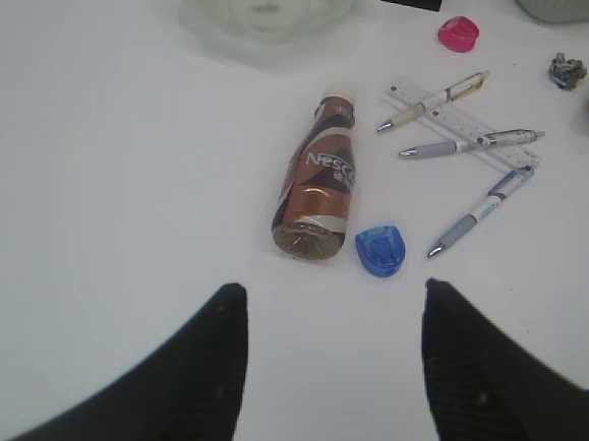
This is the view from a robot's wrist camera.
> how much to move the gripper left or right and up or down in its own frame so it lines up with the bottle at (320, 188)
0.8 centimeters left, 6.6 centimeters down.
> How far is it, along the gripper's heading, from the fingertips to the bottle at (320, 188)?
25.6 centimeters.
